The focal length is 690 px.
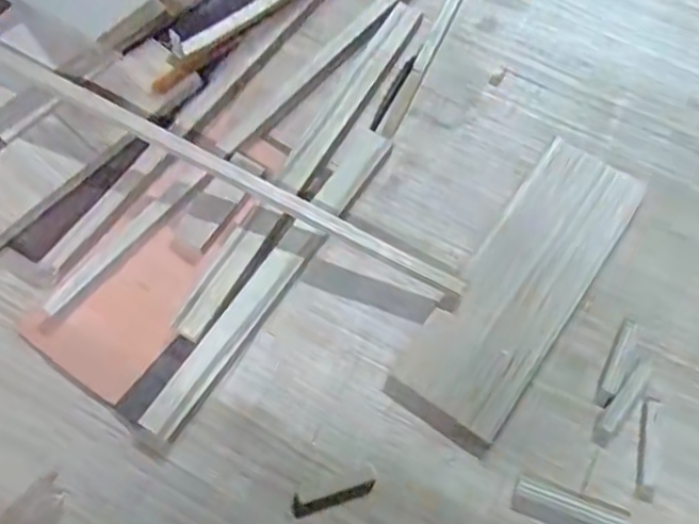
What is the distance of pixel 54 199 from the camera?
646 mm

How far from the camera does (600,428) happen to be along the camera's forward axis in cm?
57.3

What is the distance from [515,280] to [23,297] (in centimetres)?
44.0

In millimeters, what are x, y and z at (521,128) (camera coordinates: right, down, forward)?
(174, -135, 693)

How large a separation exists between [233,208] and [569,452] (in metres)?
0.363

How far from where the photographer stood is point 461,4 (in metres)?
0.741

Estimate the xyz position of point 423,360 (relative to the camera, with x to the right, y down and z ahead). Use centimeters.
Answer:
(6.4, 8.5, 59.4)

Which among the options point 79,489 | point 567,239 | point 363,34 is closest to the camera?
point 79,489

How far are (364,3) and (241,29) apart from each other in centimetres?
13.3

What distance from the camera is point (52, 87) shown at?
2.171 feet

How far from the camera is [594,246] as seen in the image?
0.623 metres

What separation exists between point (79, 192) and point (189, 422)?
23.8 centimetres

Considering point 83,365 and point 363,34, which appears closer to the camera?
point 83,365

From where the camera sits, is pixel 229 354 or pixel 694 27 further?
pixel 694 27

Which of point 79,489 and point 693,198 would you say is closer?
point 79,489

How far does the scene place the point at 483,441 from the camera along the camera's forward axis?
0.568m

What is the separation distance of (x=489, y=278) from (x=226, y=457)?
0.273 metres

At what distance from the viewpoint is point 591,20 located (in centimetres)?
74.7

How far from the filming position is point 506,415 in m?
0.575

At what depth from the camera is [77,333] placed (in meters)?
0.611

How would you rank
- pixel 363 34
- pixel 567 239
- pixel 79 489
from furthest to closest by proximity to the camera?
1. pixel 363 34
2. pixel 567 239
3. pixel 79 489

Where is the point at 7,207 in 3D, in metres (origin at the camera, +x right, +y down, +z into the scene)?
(-0.319, -0.051, 0.658)

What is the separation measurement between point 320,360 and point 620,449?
263mm
